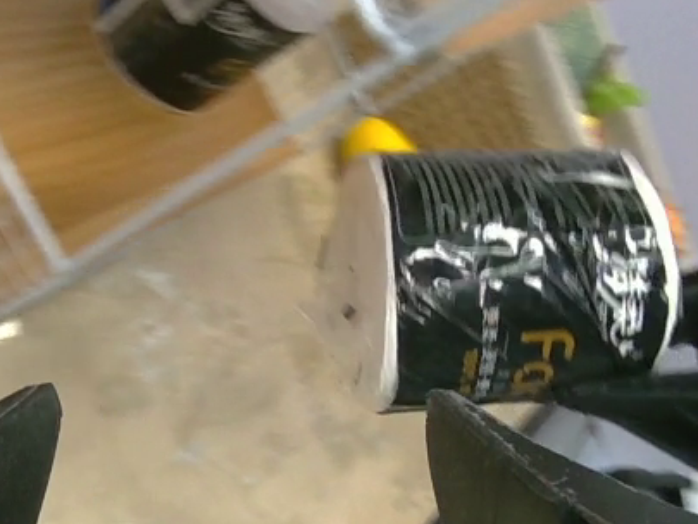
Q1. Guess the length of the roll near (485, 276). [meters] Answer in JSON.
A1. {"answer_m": 0.135}

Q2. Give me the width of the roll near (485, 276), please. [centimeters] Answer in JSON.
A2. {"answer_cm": 9.0}

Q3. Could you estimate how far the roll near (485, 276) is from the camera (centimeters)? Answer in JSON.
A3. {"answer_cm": 22.1}

